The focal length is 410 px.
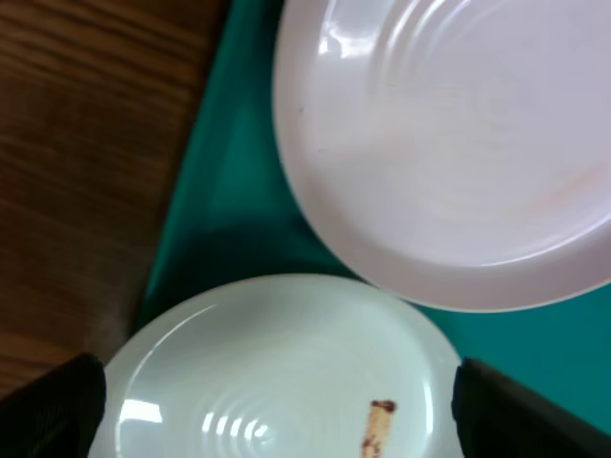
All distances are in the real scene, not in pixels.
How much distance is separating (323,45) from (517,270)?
0.13m

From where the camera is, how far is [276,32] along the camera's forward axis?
0.15 meters

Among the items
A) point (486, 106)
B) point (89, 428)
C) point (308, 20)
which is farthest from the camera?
point (486, 106)

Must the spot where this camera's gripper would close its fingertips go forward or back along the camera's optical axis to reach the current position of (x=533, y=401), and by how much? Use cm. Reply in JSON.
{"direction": "back", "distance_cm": 2.1}

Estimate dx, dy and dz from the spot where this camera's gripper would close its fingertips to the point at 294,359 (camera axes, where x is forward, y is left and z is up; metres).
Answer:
(0.105, -0.002, -0.029)

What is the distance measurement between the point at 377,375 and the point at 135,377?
116 millimetres

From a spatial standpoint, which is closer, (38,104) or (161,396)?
(38,104)

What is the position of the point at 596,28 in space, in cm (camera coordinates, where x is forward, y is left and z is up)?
(16.1, -10.8, 7.5)

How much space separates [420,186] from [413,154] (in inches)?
0.57

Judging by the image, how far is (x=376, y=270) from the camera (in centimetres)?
17.7

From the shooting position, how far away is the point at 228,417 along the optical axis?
0.21m

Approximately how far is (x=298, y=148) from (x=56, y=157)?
104mm

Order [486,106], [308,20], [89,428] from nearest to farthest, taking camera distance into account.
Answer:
[89,428]
[308,20]
[486,106]

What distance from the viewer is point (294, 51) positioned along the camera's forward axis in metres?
0.14

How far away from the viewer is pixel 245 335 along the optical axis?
18.9cm

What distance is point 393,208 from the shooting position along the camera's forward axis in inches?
7.12

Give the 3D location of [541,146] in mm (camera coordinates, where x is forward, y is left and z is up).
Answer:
(179, -99, 35)

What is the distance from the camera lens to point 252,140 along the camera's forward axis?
0.559 feet

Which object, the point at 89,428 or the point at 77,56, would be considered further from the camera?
the point at 77,56

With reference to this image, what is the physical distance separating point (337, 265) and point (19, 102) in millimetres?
151

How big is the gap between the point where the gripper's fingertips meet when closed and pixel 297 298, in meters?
0.09

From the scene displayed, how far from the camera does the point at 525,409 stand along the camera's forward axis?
7.2 centimetres

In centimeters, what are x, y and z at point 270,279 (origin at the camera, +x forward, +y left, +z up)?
(16.9, 1.5, -2.1)

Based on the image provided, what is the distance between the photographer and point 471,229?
19.0 cm

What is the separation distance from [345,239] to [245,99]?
0.07m

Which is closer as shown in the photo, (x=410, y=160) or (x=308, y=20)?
(x=308, y=20)

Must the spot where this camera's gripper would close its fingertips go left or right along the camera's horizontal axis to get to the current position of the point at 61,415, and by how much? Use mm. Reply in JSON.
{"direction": "left", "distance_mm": 39}
